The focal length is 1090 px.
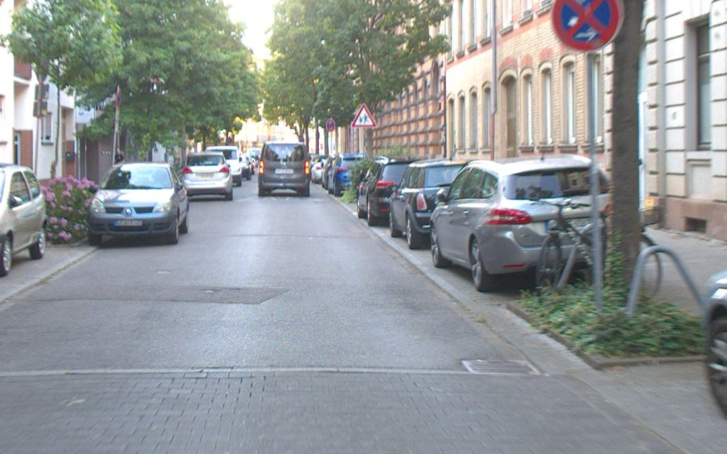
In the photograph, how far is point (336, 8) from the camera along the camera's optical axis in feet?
115

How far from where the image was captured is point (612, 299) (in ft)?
32.4

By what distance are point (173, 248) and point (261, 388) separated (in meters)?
11.1

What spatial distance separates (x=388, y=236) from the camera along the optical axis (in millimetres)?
20487

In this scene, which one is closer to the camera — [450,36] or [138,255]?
[138,255]

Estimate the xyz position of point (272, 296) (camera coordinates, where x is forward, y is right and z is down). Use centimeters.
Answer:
(1251, -105, 76)

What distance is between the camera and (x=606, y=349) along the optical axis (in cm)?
865

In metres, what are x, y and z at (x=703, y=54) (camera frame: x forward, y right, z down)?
(18.19, 5.64, -2.73)

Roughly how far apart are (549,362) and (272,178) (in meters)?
29.8

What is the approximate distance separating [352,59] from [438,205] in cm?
1897

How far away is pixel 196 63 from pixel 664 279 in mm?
26588

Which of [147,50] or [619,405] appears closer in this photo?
[619,405]

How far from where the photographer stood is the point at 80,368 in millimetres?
8357

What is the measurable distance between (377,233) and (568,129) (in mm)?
6997

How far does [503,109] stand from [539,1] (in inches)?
220

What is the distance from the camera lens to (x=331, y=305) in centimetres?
1179

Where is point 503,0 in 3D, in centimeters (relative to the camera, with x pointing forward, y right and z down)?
(3266, 422, -653)

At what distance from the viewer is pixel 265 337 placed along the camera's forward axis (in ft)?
31.4

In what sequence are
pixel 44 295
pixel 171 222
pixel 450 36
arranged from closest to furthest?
pixel 44 295 → pixel 171 222 → pixel 450 36

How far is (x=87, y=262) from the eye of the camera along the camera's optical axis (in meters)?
16.5

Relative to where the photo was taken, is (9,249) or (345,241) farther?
(345,241)

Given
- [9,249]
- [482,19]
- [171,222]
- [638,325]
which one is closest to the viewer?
[638,325]

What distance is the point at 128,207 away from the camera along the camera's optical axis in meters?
19.0
